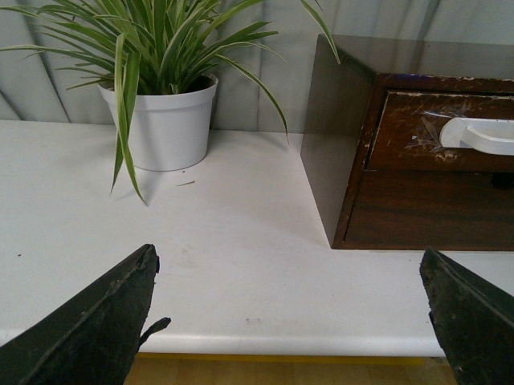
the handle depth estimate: 10.8 inches
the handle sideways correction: right: 7.5 inches
